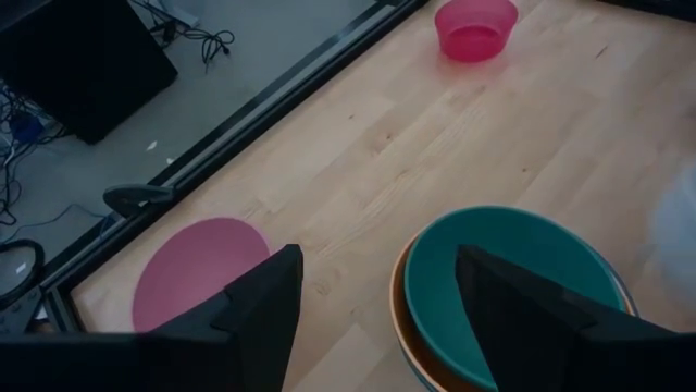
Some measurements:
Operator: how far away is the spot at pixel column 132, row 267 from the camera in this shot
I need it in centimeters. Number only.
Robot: 45.2
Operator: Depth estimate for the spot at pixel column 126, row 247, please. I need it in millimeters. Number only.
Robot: 470
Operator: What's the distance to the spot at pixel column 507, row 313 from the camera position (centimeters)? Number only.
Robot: 7.9
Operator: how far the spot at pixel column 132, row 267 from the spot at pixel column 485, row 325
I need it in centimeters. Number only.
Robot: 48.5
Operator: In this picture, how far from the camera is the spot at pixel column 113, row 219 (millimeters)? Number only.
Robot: 1521
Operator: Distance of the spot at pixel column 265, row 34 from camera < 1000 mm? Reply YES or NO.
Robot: NO
